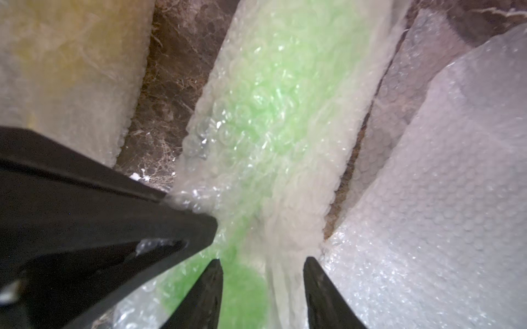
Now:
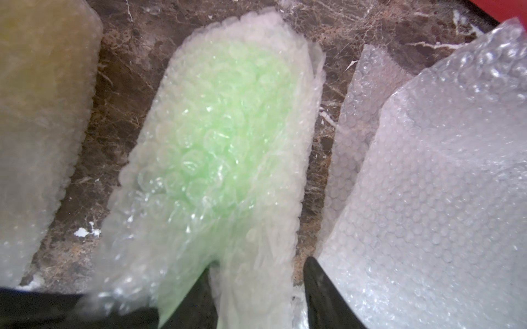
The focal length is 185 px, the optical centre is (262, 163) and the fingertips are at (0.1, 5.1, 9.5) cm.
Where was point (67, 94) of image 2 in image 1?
[129, 51]
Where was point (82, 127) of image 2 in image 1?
[138, 84]
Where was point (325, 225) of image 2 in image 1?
[351, 196]
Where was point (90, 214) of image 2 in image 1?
[142, 162]
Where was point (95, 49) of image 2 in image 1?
[151, 10]
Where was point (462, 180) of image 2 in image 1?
[511, 169]
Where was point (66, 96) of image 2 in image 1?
[128, 53]
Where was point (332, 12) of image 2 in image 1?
out of view
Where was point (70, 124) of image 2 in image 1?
[130, 79]
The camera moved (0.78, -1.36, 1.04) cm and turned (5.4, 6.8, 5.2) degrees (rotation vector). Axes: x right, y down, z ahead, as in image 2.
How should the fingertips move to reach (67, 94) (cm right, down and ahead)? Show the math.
Same point in image 1: (129, 51)
Lens distortion: small
Without the rotation = (129, 51) rotated by (-5.4, -6.8, -5.2) degrees = (91, 78)
Parallax in x = 91 - 67 = 24 px
Pixels from centre = 91 - 262 = -171 px
Depth = (focal length * move right - pixels from centre * move ahead) / parallax = (185 * 0.78 - (-171) * 1.04) / 24 = (144.3 - (-177.84)) / 24 = 322.14 / 24 = 13.4 cm
Right of the camera: about -14.2 cm
Down from the camera: about -4.7 cm
Offset = (right, down, depth) - fingertips = (-14.2, -4.7, 13.4) - (0.1, 5.1, 9.5) = (-14.3, -9.8, 3.9) cm
Would the fingertips close on that exact spot? no
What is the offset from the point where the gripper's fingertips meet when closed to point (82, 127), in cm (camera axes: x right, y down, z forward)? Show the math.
Same point in image 1: (138, 84)
Lens distortion: small
Without the rotation = (138, 84) rotated by (-5.4, -6.8, -5.2) degrees = (102, 111)
Parallax in x = 102 - 82 = 20 px
Pixels from centre = 102 - 262 = -160 px
Depth = (focal length * move right - pixels from centre * move ahead) / parallax = (185 * 0.78 - (-160) * 1.04) / 20 = (144.3 - (-166.4)) / 20 = 310.7 / 20 = 15.5 cm
Right of the camera: about -15.1 cm
Down from the camera: about -2.8 cm
Offset = (right, down, depth) - fingertips = (-15.1, -2.8, 15.5) - (0.1, 5.1, 9.5) = (-15.2, -7.9, 6.0) cm
Would the fingertips close on that exact spot? no
